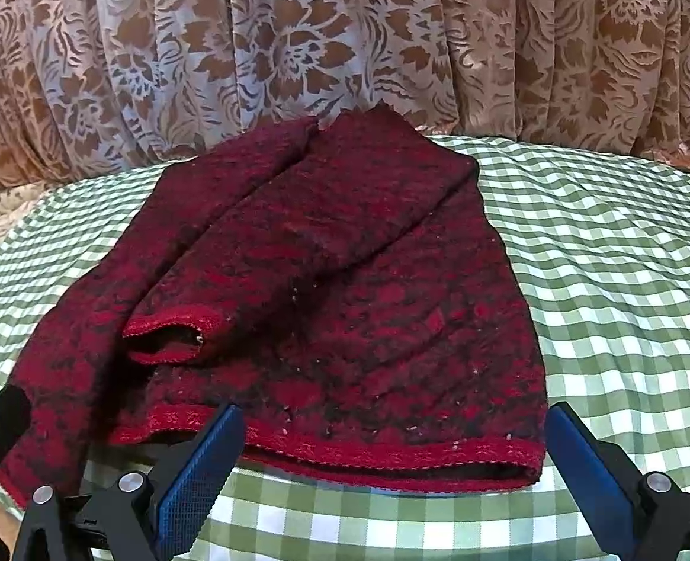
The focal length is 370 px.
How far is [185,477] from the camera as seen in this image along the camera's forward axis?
0.071 metres

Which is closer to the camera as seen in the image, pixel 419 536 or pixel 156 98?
pixel 419 536

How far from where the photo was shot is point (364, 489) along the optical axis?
6.40 inches

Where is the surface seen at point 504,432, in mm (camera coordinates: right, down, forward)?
(69, 67, 139)

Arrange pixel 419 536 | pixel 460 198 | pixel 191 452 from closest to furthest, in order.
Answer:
1. pixel 191 452
2. pixel 419 536
3. pixel 460 198

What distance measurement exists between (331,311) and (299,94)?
44.9cm

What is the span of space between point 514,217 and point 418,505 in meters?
0.306

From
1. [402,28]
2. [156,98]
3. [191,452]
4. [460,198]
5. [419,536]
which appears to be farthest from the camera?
[156,98]

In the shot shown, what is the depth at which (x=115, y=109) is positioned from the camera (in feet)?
1.716

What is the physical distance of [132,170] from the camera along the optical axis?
23.36 inches

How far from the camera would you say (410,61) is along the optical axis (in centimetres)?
48.1

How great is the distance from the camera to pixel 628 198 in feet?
1.221

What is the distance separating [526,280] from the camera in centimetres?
26.3

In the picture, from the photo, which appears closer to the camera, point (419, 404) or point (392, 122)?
point (419, 404)

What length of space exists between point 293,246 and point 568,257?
0.240 m

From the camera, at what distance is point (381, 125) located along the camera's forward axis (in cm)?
44.4

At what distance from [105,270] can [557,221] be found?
0.432m

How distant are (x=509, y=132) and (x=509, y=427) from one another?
0.488 m

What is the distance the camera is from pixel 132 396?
0.568 feet

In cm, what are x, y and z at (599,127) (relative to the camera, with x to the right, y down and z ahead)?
(43.8, -28.7, 49.1)

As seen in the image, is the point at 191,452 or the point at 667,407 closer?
the point at 191,452

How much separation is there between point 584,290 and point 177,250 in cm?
29.7

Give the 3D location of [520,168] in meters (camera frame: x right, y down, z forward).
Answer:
(0.223, -0.150, 0.420)
